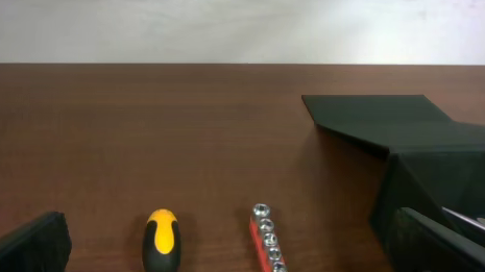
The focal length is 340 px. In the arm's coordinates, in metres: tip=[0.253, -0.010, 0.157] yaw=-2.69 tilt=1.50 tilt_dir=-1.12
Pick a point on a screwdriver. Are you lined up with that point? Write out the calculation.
Screwdriver: at (162, 244)
Going straight down, the gripper lands: below the picture
Gap right in the picture ≈ -0.045 m
Gap up in the picture ≈ 0.101 m
Picture right, in the arm's axes = (cos(yaw), sin(yaw)) = (cos(-2.69), sin(-2.69)) = (-0.900, -0.436)
Picture up, in the arm's axes = (-sin(yaw), cos(yaw)) = (0.436, -0.900)
Move = gap right × picture right + gap up × picture up = -0.045 × (-0.900, -0.436) + 0.101 × (0.436, -0.900) = (0.085, -0.071) m
New position = tip + move = (0.253, -0.010) + (0.085, -0.071) = (0.338, -0.081) m
Length of the move = √(0.085² + (-0.071)²) = 0.111 m
Lined up (within 0.02 m)? 0.111 ≥ 0.02, so no
